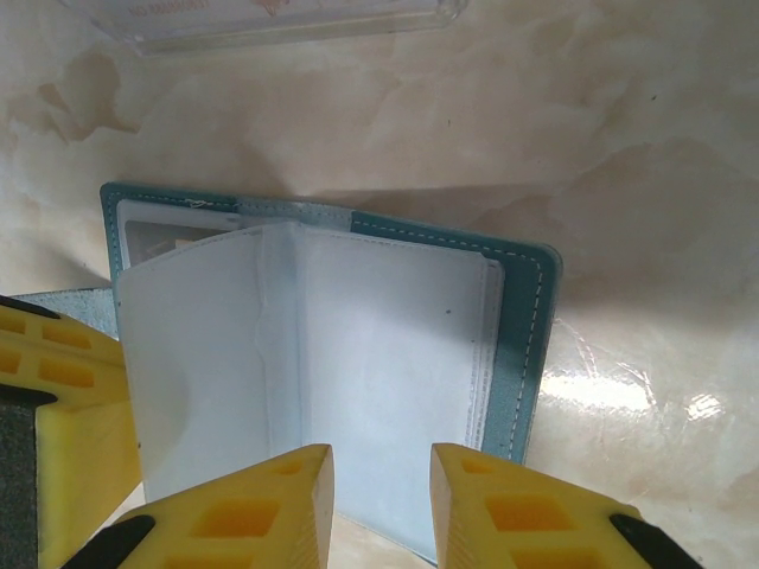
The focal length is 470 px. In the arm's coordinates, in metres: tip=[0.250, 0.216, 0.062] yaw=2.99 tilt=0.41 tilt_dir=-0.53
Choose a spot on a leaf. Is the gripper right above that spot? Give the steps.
Leaf: pixel (203, 369)
Spot straight below the gripper: (444, 364)
Gap right in the image ~ -0.052 m
Gap up in the image ~ 0.008 m
Image right, in the arm's axes = (cos(yaw), sin(yaw)) = (cos(2.99), sin(2.99)) = (-0.989, 0.151)
Image up, in the arm's axes = (-sin(yaw), cos(yaw)) = (-0.151, -0.989)
Move = gap right * image right + gap up * image up = -0.052 * (-0.989, 0.151) + 0.008 * (-0.151, -0.989) = (0.050, -0.016) m
Target = tip + move = (0.250, 0.216) + (0.050, -0.016) = (0.300, 0.200) m
Distance to move = sqrt(0.050**2 + (-0.016)**2) = 0.052 m
Lined up (within 0.02 m)? 0.052 >= 0.02, so no
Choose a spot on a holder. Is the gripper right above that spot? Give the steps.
Holder: pixel (522, 357)
Spot straight below the gripper: (444, 364)
Gap right in the image ~ 0.021 m
Gap up in the image ~ 0.006 m
Image right, in the arm's axes = (cos(yaw), sin(yaw)) = (cos(2.99), sin(2.99)) = (-0.989, 0.151)
Image up, in the arm's axes = (-sin(yaw), cos(yaw)) = (-0.151, -0.989)
Move = gap right * image right + gap up * image up = 0.021 * (-0.989, 0.151) + 0.006 * (-0.151, -0.989) = (-0.022, -0.003) m
Target = tip + move = (0.250, 0.216) + (-0.022, -0.003) = (0.228, 0.213) m
Distance to move = sqrt((-0.022)**2 + (-0.003)**2) = 0.022 m
Lined up (within 0.02 m)? 0.022 >= 0.02, so no
